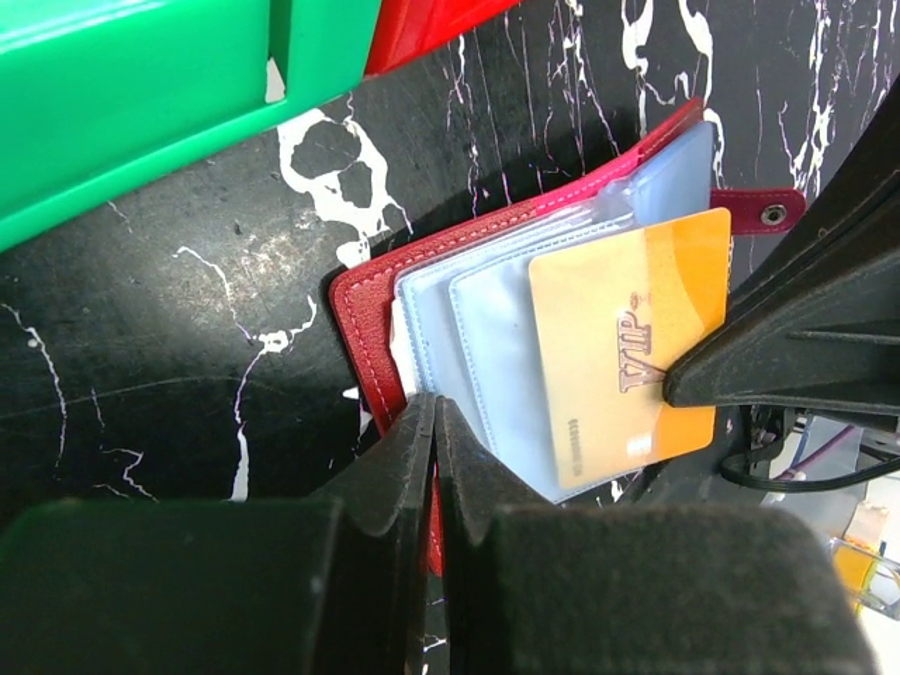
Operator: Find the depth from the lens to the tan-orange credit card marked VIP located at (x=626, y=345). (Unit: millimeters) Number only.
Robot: 153
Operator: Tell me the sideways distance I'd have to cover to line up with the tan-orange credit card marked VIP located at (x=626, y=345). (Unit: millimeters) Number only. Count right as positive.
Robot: 54
